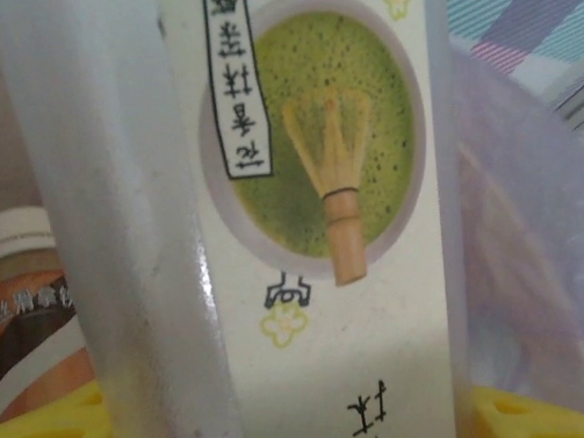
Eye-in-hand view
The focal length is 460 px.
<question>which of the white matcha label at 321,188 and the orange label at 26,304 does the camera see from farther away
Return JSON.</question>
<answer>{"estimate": "orange label"}</answer>
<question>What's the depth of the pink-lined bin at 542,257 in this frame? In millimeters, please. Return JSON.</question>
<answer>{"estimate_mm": 182}</answer>
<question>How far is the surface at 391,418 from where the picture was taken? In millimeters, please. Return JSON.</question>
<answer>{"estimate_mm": 61}</answer>
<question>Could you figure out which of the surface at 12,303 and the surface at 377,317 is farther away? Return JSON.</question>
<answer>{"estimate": "surface at 12,303"}</answer>
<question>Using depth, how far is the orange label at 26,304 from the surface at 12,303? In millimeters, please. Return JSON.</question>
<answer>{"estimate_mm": 5}</answer>
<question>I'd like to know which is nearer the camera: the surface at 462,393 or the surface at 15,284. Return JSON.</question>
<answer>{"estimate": "surface at 462,393"}</answer>
